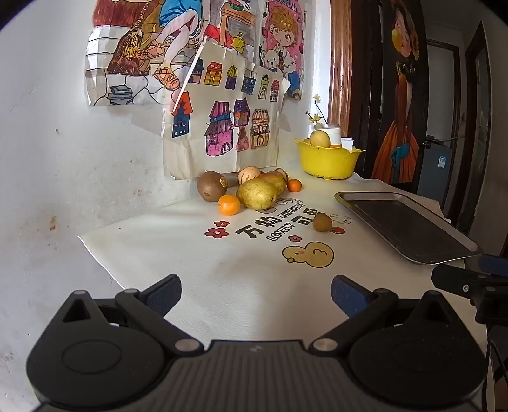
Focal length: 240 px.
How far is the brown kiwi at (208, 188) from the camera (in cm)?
44.7
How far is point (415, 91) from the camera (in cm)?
101.9
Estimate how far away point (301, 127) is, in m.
0.729
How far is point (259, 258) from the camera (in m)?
0.270
